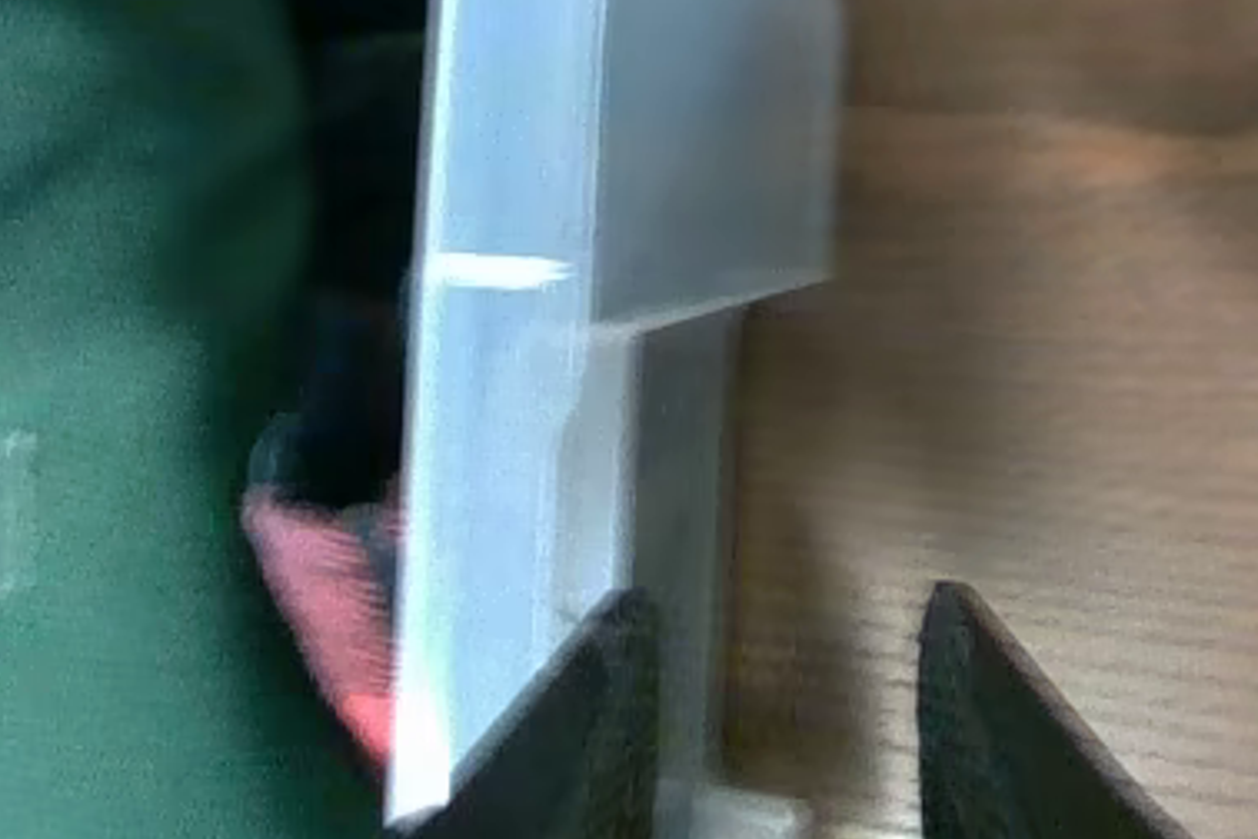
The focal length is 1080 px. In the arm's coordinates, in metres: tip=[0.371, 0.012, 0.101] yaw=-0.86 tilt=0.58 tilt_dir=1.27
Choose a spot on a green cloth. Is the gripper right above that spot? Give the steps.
Green cloth: at (21, 184)
Spot straight below the gripper: (984, 493)
Gap right in the picture ≈ -0.059 m
Gap up in the picture ≈ 0.042 m
Picture right, in the arm's axes = (cos(yaw), sin(yaw)) = (cos(-0.86), sin(-0.86)) = (0.652, -0.758)
Picture up, in the arm's axes = (-sin(yaw), cos(yaw)) = (0.758, 0.652)
Move = gap right × picture right + gap up × picture up = -0.059 × (0.652, -0.758) + 0.042 × (0.758, 0.652) = (-0.007, 0.072) m
Goal = tip + move = (0.371, 0.012) + (-0.007, 0.072) = (0.364, 0.084) m
Distance to move = √((-0.007)² + 0.072²) = 0.072 m
Lined up (within 0.02 m)? 0.072 ≥ 0.02, so no
